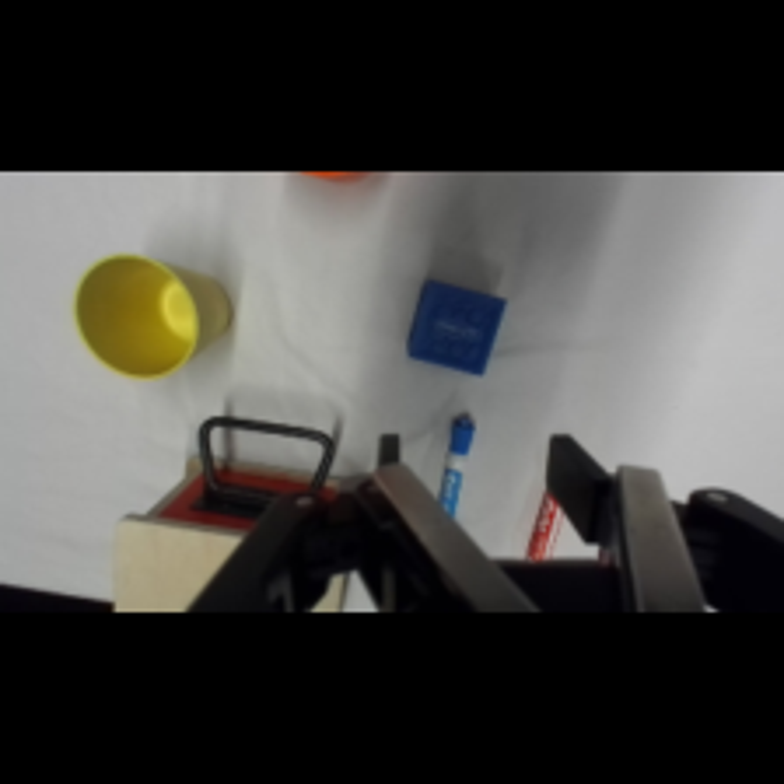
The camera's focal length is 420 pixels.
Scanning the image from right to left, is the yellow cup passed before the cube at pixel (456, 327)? no
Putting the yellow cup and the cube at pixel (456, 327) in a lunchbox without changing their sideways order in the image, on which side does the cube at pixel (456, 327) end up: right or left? right
